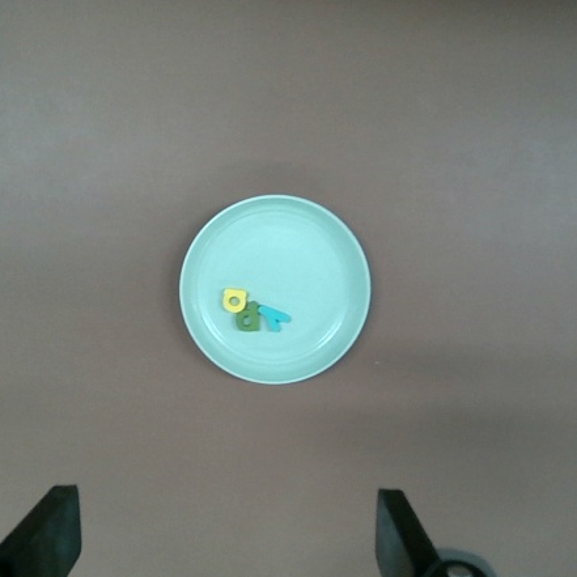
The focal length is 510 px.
In this wrist-cam shot, is the blue plate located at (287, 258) right of the fingers? Return a boolean.
true
How much higher or lower than the tool line is the blue plate, as seen by the wrist camera?
77 millimeters up
From the tips of the fingers, how far forward along the approach axis is the blue plate?
388 millimeters
